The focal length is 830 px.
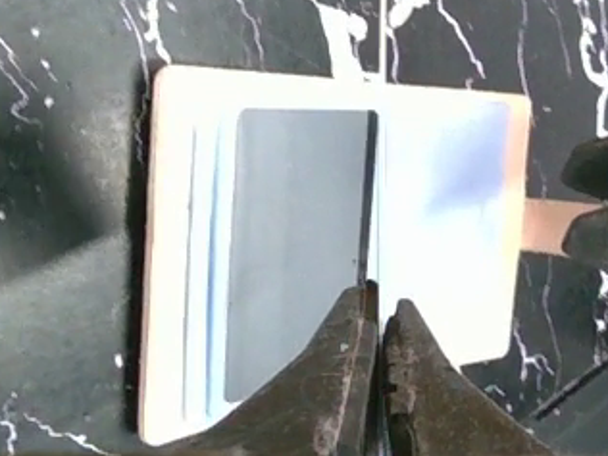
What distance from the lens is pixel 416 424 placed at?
84mm

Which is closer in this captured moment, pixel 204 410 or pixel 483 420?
pixel 483 420

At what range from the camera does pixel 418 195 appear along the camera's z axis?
0.282 meters

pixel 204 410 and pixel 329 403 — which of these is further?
pixel 204 410

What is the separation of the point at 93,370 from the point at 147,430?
2.3 centimetres

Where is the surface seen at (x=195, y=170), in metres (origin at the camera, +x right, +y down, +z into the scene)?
(-0.028, -0.016, 0.228)

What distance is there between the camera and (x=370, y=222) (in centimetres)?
26.8

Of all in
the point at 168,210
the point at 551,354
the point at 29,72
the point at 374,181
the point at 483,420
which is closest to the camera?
the point at 483,420

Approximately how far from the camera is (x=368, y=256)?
0.270 metres

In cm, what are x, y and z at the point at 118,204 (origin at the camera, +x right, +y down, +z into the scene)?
(-4.8, -0.6, 22.6)

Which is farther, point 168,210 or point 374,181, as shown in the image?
point 374,181

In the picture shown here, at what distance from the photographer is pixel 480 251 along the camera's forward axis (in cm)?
30.8

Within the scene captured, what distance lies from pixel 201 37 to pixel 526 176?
0.147 m

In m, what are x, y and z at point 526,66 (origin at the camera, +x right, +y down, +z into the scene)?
(0.087, -0.063, 0.317)

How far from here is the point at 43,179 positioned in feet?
0.696

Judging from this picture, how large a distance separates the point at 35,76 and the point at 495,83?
0.171m

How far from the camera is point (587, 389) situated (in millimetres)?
392

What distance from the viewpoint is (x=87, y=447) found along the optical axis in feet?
0.768

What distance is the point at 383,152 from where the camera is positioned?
266 mm

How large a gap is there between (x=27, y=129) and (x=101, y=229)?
1.28 inches

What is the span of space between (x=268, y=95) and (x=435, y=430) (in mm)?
170

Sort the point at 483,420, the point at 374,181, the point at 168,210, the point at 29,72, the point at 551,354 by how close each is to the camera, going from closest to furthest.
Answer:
the point at 483,420 → the point at 29,72 → the point at 168,210 → the point at 374,181 → the point at 551,354

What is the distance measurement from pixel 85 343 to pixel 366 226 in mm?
92
